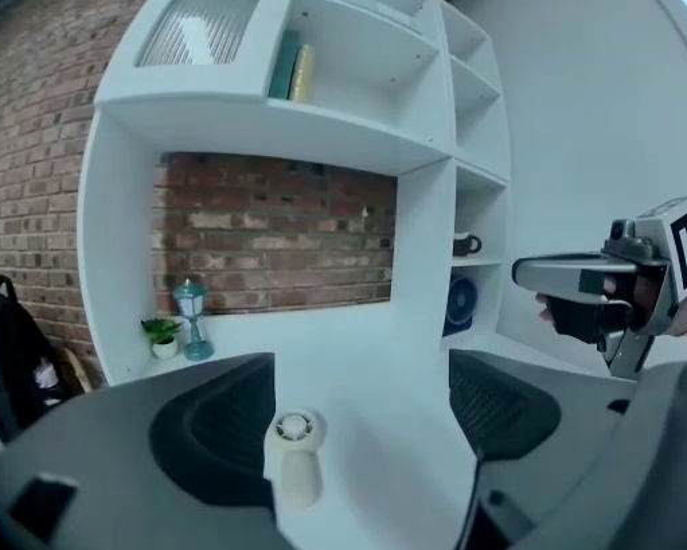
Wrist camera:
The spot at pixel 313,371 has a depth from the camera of forty-seven centimetres.
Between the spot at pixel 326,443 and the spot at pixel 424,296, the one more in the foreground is the spot at pixel 326,443.
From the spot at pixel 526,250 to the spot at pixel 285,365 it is eighty-seven centimetres.
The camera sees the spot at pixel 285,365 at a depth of forty-nine centimetres.
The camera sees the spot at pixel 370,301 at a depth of seventy-eight centimetres.
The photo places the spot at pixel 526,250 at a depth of fifty-seven centimetres.
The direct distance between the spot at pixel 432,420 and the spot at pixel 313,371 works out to twenty-eight centimetres.
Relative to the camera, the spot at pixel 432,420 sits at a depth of thirty-three centimetres.
